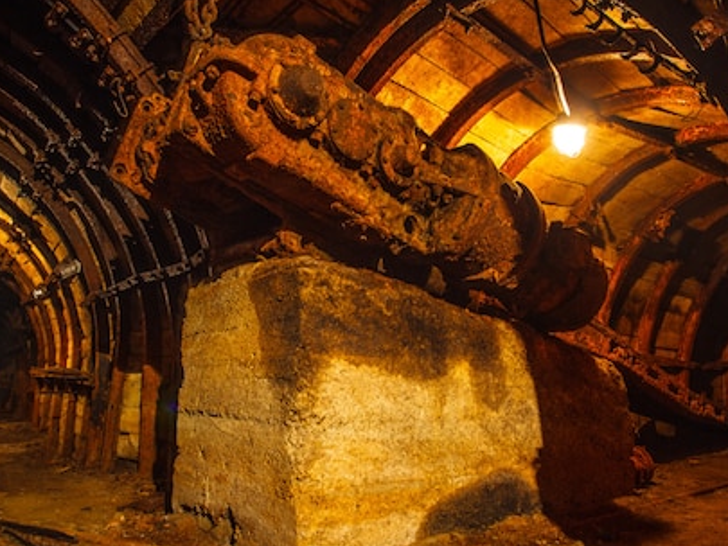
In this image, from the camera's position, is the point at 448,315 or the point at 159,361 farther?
the point at 159,361

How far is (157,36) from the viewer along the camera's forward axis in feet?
16.3

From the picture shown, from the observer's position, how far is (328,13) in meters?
4.63

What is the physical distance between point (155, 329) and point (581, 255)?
5425 mm

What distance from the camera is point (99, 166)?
20.4 feet

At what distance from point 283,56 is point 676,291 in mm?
9150

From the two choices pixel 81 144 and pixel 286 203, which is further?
pixel 81 144

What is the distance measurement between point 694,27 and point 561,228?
256 cm

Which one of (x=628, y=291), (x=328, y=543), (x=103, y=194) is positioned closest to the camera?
(x=328, y=543)

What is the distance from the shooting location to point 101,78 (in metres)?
4.69

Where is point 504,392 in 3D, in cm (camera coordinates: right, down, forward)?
(112, 96, 425)

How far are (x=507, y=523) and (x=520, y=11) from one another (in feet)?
13.9

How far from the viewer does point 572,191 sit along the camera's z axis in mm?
7898

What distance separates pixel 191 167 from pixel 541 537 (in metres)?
3.63

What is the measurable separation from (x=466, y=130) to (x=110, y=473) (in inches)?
253

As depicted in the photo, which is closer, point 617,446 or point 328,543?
point 328,543

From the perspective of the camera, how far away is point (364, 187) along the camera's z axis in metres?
3.40

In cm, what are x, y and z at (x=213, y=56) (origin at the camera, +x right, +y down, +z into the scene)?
(-81, -116, 287)

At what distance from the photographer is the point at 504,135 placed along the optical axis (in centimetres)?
654

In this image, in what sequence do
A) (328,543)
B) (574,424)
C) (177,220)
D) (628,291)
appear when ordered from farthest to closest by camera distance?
1. (628,291)
2. (177,220)
3. (574,424)
4. (328,543)

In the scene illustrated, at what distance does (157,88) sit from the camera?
4.66 metres

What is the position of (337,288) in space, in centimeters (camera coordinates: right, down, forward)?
(-17, 10, 344)

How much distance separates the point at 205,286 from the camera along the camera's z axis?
4.21m
